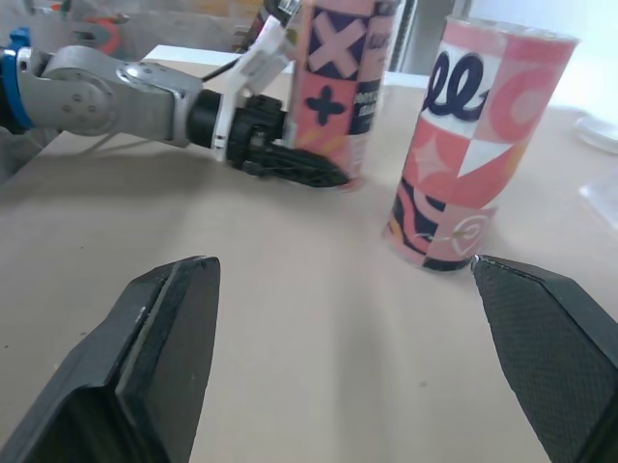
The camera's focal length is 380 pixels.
In this picture, how far from the camera is the spot at pixel x=283, y=30? Report lengths in inches.
11.0
Okay, the spot at pixel x=336, y=58 versus the spot at pixel x=486, y=171: which one's closer to the camera?
spot at pixel x=486, y=171
For this image, determine the depth of the spot at pixel x=272, y=396. Report lengths in inches.
6.7
How far off is the spot at pixel x=274, y=134 from whoever took this picture? Report lengths in inches.
12.4
What is the depth value of the spot at pixel x=285, y=273? Report lengths in inches.
9.4
need distance the spot at pixel x=283, y=30 to the spot at pixel x=486, y=171
Report lengths in inches.
7.1
Say the depth of the spot at pixel x=161, y=150. Report lengths in inches.
13.5
